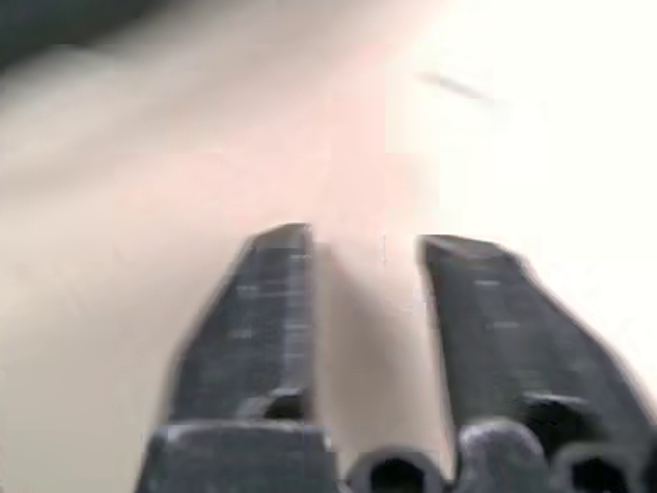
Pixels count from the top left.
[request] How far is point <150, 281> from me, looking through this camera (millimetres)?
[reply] Roughly 111mm.
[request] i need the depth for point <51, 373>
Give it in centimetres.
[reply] Roughly 10.6cm.
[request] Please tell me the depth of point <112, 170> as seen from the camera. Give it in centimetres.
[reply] Roughly 11.8cm.
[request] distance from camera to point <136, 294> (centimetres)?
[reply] Roughly 11.0cm.
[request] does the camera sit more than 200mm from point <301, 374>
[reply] No.
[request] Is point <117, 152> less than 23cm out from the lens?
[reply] Yes.
